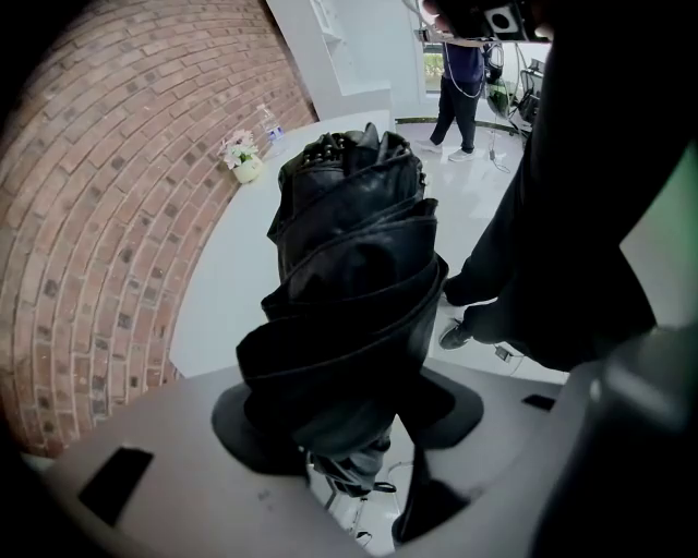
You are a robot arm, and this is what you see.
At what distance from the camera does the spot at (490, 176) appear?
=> 118.8 centimetres
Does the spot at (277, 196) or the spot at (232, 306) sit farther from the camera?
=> the spot at (277, 196)
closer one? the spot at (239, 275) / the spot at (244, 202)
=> the spot at (239, 275)
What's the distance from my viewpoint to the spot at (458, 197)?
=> 117.7 centimetres
